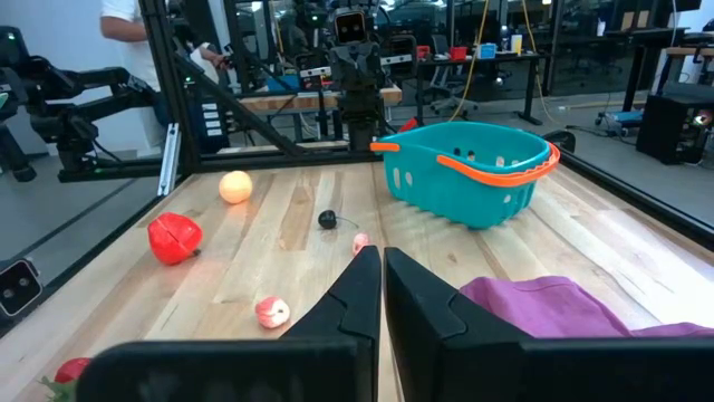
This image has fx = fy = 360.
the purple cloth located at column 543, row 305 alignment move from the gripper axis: right: 0.15 m / down: 0.14 m
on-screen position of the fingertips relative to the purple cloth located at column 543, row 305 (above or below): above
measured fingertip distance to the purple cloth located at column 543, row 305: 0.27 m
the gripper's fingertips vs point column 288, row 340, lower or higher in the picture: higher
